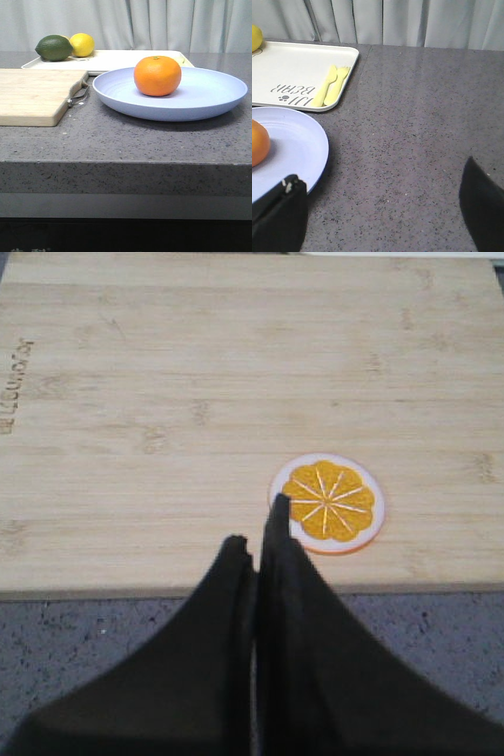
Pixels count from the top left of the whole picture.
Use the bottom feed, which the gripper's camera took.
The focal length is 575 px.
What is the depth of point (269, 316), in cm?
36.6
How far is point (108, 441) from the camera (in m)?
0.306
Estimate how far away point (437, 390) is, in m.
0.337
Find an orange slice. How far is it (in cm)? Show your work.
Position in the image: (330, 504)
Edges: (289, 462), (369, 543)
Size in pixels = √((369 - 289)² + (543 - 462)²) = 114 px
Physical size ≈ 5.8 cm
Distance from the camera = focal length × physical size / size in pixels = 575 × 5.8 / 114 = 29.3 cm
